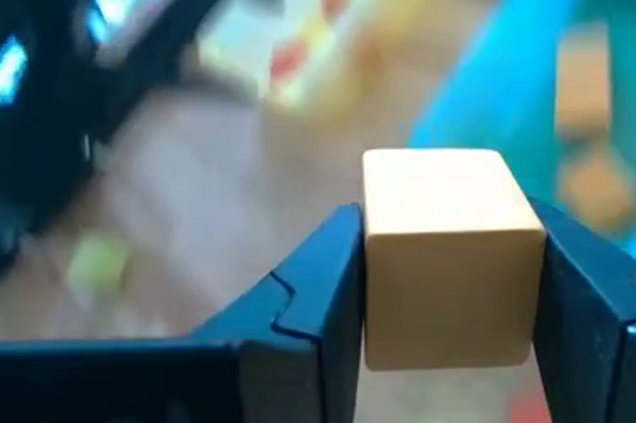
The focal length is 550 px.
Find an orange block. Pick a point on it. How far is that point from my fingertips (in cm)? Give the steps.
Where the fingertips would meet: pixel (441, 226), depth: about 10.9 cm
Orange block: pixel (584, 81), depth: about 31.4 cm
Forward = object depth - fingertip depth = 31.4 - 10.9 = 20.5 cm
Right of the fingertips: about 10.2 cm
Down from the fingertips: about -4.9 cm
Distance = sqrt(forward^2 + right^2 + down^2) = sqrt(20.5^2 + 10.2^2 + (-4.9)^2) = 23.4 cm
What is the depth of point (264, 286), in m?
0.07
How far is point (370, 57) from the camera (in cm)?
41.9
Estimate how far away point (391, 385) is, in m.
0.30
